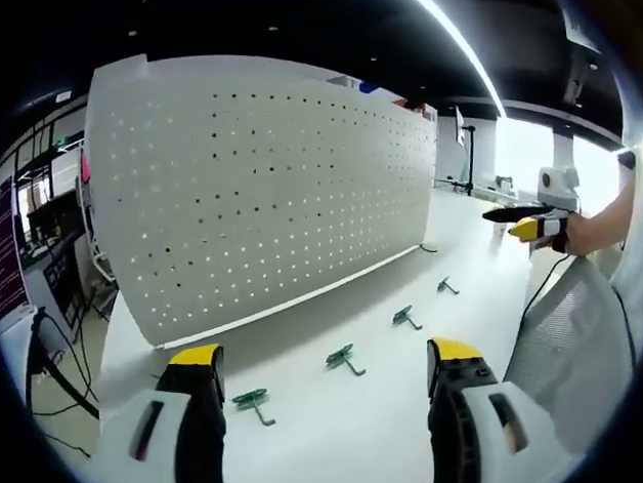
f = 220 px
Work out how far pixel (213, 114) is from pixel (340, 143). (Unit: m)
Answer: approx 0.20 metres
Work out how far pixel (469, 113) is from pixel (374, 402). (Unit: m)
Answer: approx 6.15 metres
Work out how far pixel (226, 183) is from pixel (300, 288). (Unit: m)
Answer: approx 0.22 metres
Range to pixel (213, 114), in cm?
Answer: Close to 20 centimetres.
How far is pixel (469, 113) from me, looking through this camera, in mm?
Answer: Estimated at 3775 millimetres.
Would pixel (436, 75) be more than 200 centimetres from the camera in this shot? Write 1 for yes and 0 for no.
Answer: 1
